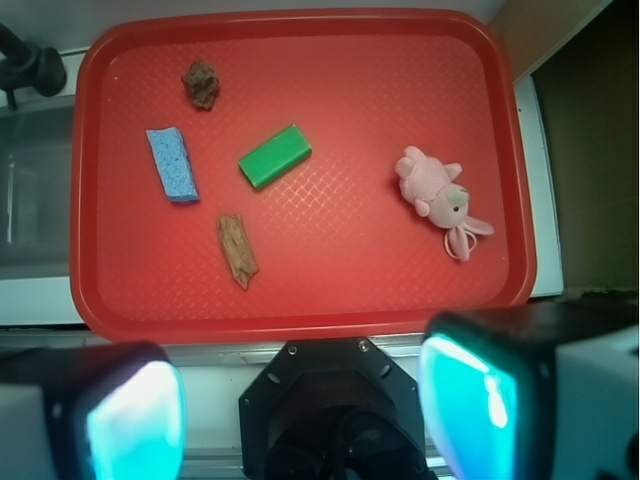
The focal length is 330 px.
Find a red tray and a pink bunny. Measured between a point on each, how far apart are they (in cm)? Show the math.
Red tray: pixel (300, 325), depth ≈ 28.3 cm
Pink bunny: pixel (437, 190), depth ≈ 28.0 cm
Difference in the image plane ≈ 16.5 cm
Depth difference = 28.3 − 28.0 = 0.3 cm
Total distance = √(difference in the image plane² + depth difference²) = √(16.5² + 0.3²) = 16.5 cm
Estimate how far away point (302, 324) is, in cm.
28.3
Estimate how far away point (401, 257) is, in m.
0.30
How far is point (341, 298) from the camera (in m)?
0.30
